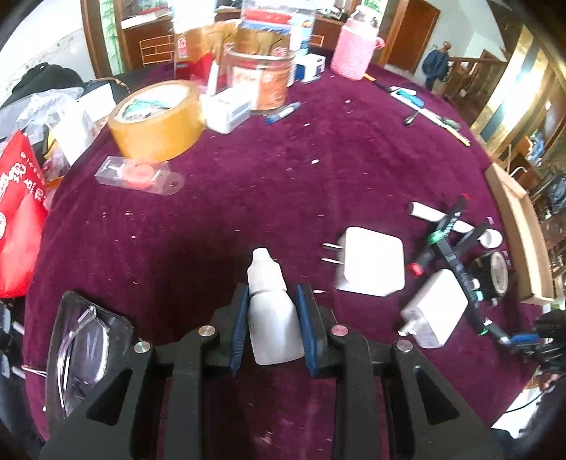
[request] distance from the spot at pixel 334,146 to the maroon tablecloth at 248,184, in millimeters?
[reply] Best guess: 119 millimeters.
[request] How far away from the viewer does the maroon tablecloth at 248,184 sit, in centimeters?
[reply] I'd say 19.4 centimeters.
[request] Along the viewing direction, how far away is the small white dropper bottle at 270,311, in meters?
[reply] Roughly 0.103 meters from the viewpoint.
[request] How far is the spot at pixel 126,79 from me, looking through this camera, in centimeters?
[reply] The depth is 72.4 centimeters.
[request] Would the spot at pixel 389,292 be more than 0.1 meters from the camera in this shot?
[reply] Yes.
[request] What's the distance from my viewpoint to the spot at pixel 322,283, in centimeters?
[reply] The spot at pixel 322,283 sits about 15.9 centimeters away.
